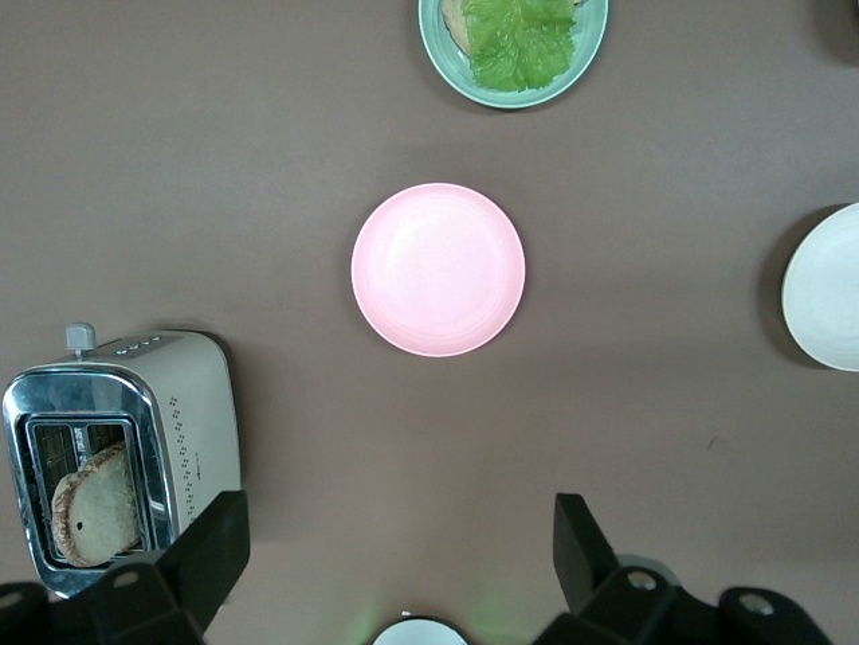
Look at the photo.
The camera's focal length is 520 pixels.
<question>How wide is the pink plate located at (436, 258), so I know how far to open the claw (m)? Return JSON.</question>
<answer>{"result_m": 0.199}</answer>
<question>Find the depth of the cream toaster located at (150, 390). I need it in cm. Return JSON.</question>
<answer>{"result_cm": 49.0}</answer>
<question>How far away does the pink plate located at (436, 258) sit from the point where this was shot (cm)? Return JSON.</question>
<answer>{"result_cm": 61.6}</answer>
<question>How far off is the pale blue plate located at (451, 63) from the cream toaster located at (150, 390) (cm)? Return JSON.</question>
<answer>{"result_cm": 45.7}</answer>
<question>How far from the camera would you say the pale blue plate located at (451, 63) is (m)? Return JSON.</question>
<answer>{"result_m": 0.565}</answer>
